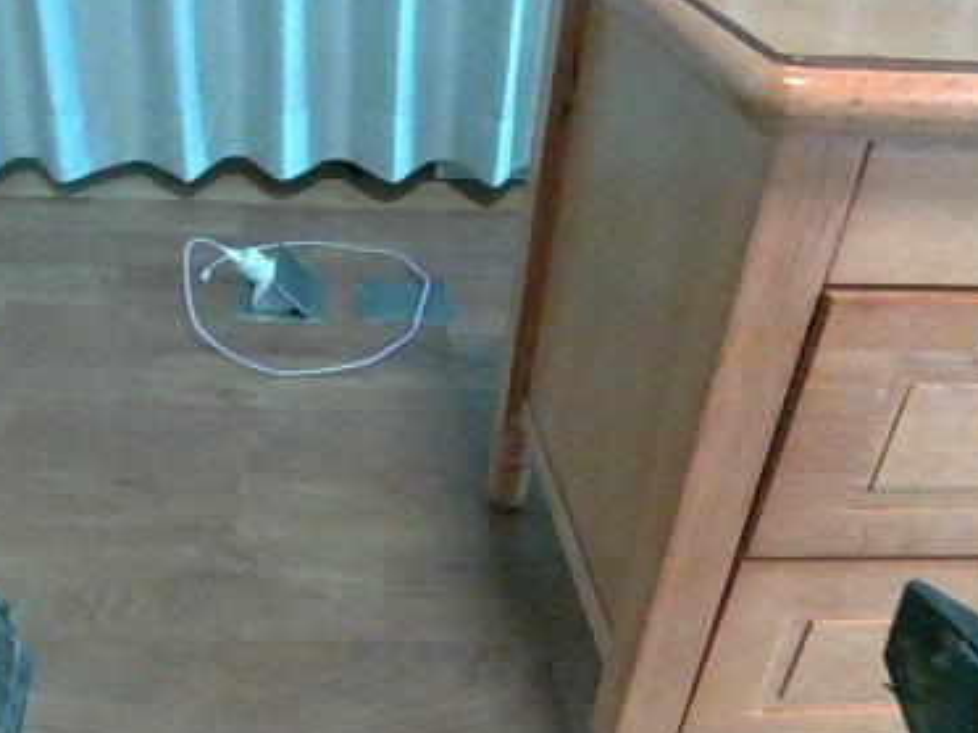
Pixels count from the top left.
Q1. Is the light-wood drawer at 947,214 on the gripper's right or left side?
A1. right

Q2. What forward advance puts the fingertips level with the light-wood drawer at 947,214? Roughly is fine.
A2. 32 centimeters

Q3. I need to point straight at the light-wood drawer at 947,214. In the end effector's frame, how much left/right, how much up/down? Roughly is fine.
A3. right: 23 centimeters, down: 7 centimeters

